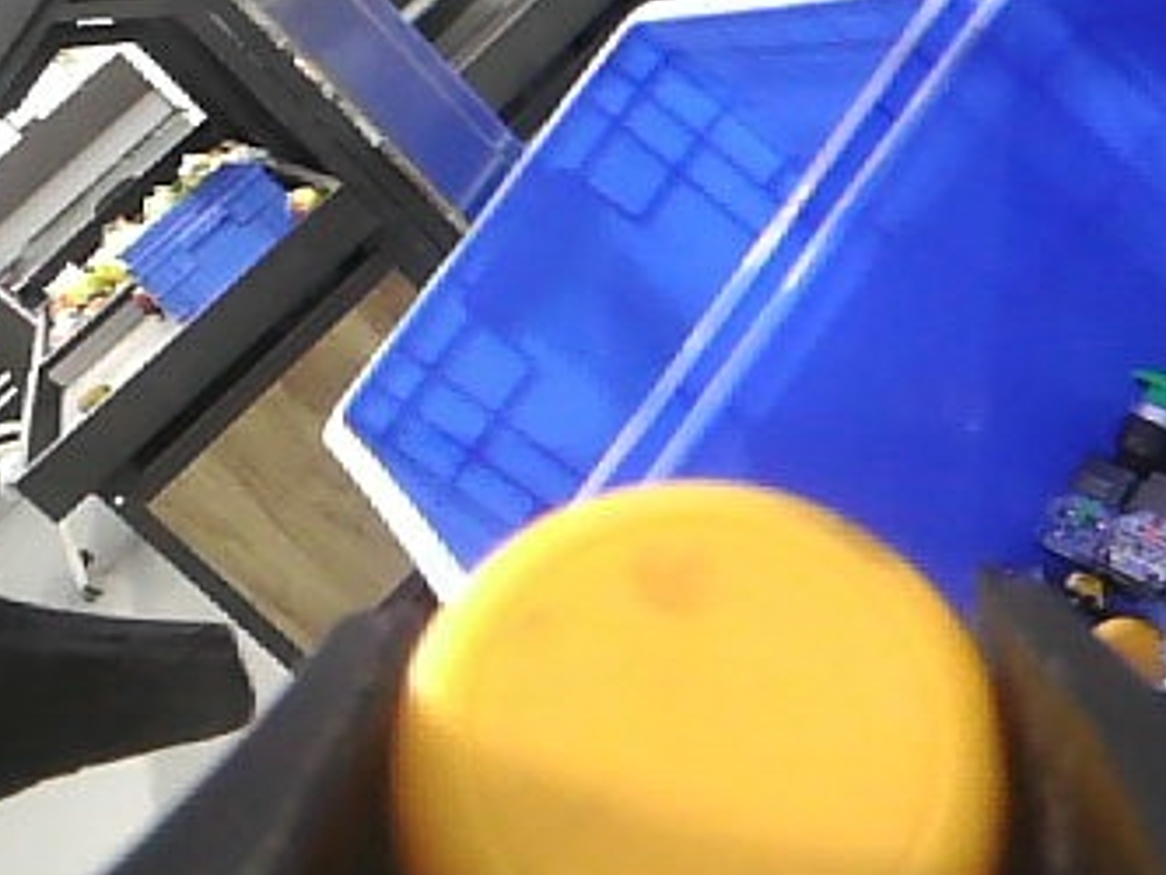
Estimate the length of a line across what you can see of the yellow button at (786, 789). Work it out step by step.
Physical span ≈ 3.5 cm
Edge pixels: (397, 789), (1003, 789)
Span in the image = 1003 - 397 = 606 px
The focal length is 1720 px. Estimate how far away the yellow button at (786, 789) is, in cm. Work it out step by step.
Depth = focal length * physical span / span in the image = 1720 * 3.5 / 606 = 9.9 cm
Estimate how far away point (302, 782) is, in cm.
8.9
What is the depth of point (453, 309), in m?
1.03
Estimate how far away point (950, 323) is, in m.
0.62
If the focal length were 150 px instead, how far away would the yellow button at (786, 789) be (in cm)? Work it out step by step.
Depth = focal length * physical span / span in the image = 150 * 3.5 / 606 = 0.9 cm
